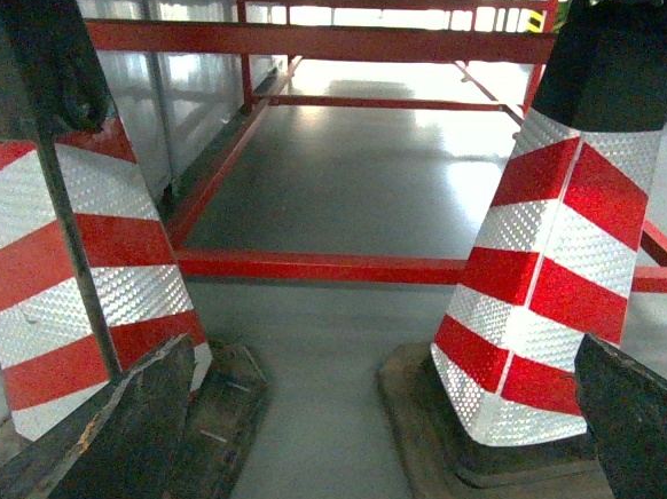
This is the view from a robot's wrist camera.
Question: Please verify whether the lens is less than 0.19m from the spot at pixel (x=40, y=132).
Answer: nope

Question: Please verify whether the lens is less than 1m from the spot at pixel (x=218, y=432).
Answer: yep

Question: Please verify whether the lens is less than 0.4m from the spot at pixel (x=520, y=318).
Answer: nope

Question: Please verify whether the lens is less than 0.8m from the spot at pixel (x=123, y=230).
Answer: yep

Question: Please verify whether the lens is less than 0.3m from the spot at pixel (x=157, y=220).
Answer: nope

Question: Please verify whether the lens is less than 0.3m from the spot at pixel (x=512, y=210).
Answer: nope

